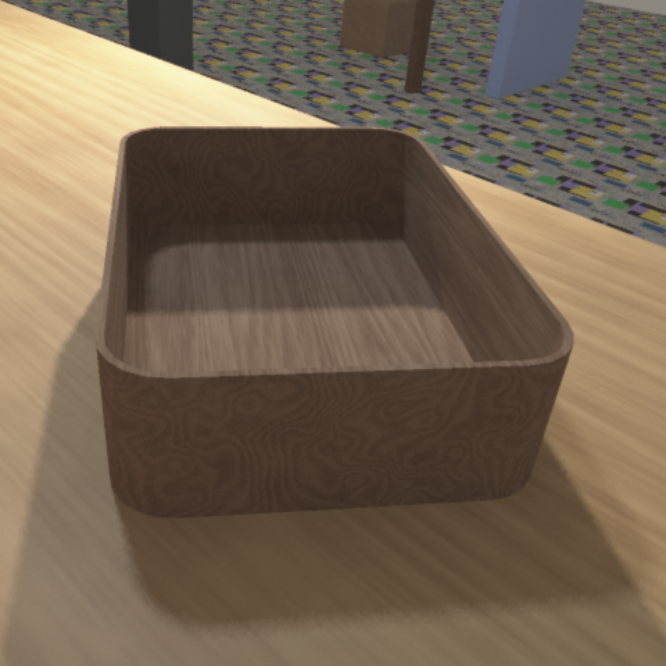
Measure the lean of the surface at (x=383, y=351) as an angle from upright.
90°
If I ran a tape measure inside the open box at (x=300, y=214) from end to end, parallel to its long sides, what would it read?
8.6 inches
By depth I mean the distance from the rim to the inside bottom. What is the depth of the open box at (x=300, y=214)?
2.3 inches
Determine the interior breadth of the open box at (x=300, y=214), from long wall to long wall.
6.1 inches
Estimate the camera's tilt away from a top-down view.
56°
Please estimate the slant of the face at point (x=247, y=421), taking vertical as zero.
0°
